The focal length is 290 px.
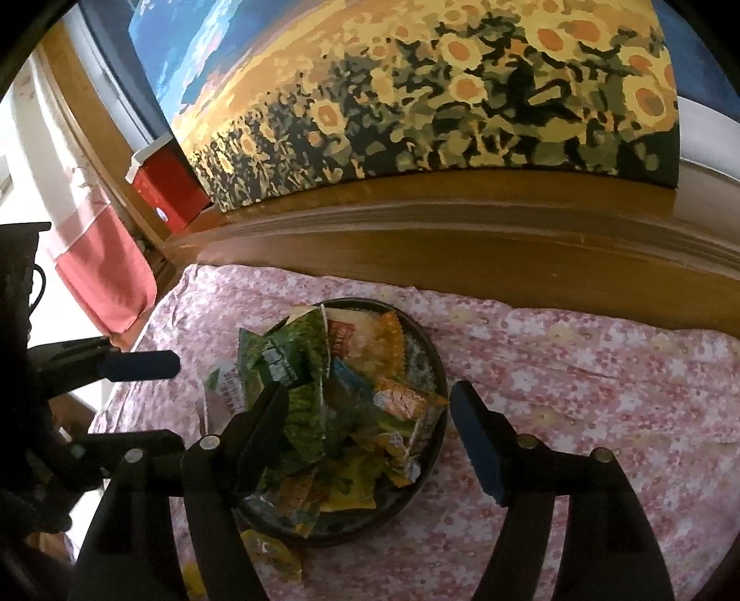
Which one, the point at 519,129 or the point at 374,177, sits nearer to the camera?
the point at 519,129

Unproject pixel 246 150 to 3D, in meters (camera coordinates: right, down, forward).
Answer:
(-0.126, -0.161, 0.233)

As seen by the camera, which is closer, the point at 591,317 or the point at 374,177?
the point at 591,317

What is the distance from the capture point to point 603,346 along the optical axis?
110mm

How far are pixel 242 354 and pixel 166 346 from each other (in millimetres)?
295

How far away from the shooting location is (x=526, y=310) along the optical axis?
142 millimetres

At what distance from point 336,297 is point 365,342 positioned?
0.06 m

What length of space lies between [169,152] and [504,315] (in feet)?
2.24

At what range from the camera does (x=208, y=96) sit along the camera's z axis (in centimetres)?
19.3

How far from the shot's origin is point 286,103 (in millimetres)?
170

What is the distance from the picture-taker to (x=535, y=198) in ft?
0.38

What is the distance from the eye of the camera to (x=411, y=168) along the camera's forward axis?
0.553ft

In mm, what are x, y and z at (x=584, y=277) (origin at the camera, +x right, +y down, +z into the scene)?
(104, -16, 110)

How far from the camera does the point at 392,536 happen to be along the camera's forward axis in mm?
112

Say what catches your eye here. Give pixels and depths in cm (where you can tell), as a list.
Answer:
- yellow packet (268, 555)
- sunflower painting (463, 93): 11.3 cm
- orange packet (370, 340): 17.7 cm
- raised wooden ledge (463, 241): 14.1 cm
- dark round tray (433, 358): 15.7 cm
- red box (171, 190): 46.7 cm

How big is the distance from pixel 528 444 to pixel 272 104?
0.27 meters

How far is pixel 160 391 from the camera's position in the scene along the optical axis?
282 mm

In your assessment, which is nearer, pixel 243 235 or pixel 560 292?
pixel 560 292
